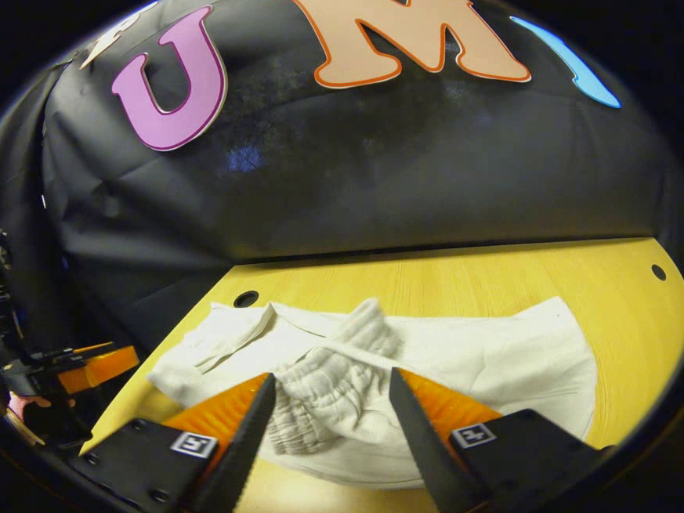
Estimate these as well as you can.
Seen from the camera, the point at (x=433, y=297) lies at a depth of 31.4 centimetres.
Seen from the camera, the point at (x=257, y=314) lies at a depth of 34.0 centimetres.
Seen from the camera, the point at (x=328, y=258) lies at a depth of 47.7 centimetres.
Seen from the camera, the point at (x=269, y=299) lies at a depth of 40.4 centimetres.
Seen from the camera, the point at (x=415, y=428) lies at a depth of 8.3 centimetres.
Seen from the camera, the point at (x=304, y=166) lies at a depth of 33.0 centimetres.
